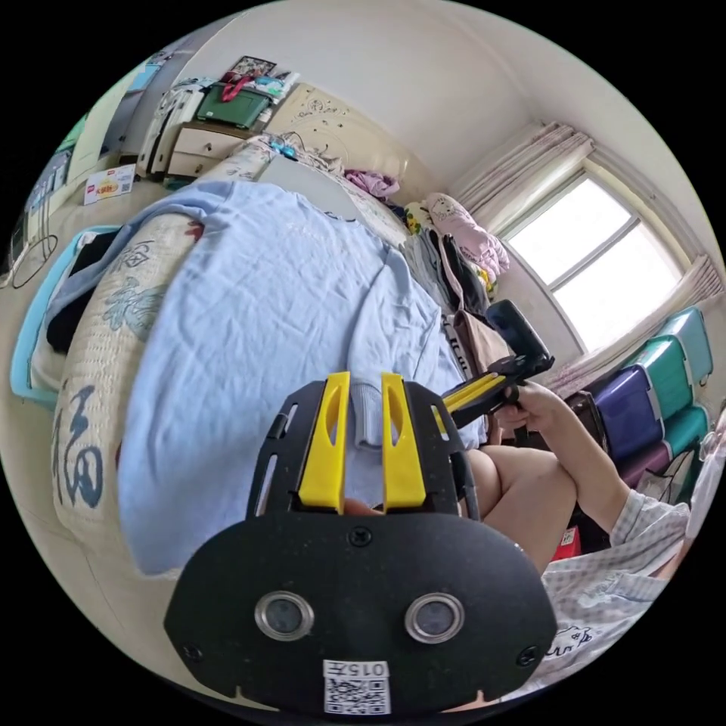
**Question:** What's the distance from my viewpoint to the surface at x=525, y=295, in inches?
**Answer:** 53.0 in.

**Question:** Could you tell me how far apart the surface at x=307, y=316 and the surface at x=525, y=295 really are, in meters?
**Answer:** 1.809 m.

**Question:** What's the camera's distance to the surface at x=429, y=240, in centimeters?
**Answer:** 69.5 cm.

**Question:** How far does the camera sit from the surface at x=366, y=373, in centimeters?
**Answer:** 24.5 cm.

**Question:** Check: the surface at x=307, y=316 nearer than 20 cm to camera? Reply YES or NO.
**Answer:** NO.

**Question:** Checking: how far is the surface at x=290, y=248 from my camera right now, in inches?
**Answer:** 11.6 in.

